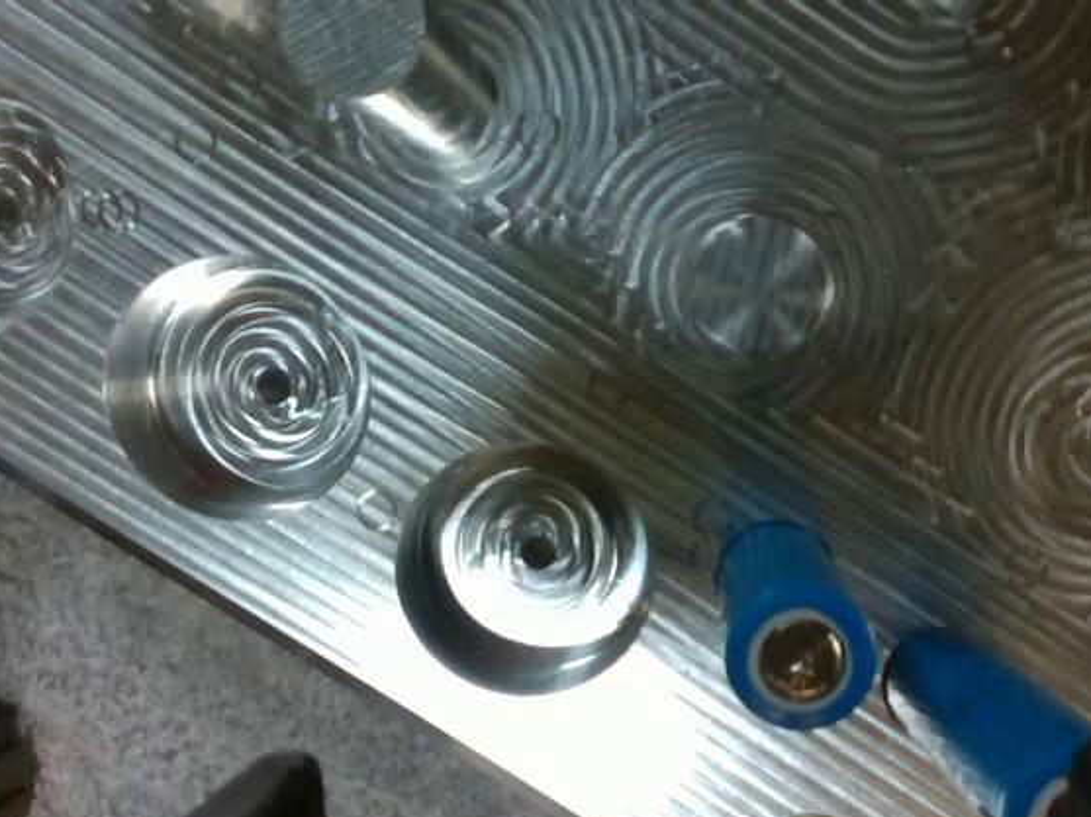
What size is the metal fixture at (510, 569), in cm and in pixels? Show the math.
Physical size ≈ 3.9 cm
Edge pixels: (398, 569), (649, 569)
Apparent size = 649 - 398 = 251 px
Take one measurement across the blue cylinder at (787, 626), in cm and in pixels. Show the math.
Physical size ≈ 1.6 cm
Edge pixels: (725, 658), (849, 596)
Apparent size = √((849 - 725)² + (658 - 596)²) = 139 px
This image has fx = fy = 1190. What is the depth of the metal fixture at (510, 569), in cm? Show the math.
Distance from the camera = focal length · physical size / apparent size = 1190 · 3.9 / 251 = 18.5 cm
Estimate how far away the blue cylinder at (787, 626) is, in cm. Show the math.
Distance from the camera = focal length · physical size / apparent size = 1190 · 1.6 / 139 = 13.7 cm
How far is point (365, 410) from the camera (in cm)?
18.4
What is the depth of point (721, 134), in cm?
17.5
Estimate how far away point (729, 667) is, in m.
0.142
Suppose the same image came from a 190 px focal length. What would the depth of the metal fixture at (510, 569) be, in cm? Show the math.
Distance from the camera = focal length · physical size / apparent size = 190 · 3.9 / 251 = 3.0 cm
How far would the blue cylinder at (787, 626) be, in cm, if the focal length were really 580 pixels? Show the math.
Distance from the camera = focal length · physical size / apparent size = 580 · 1.6 / 139 = 6.7 cm
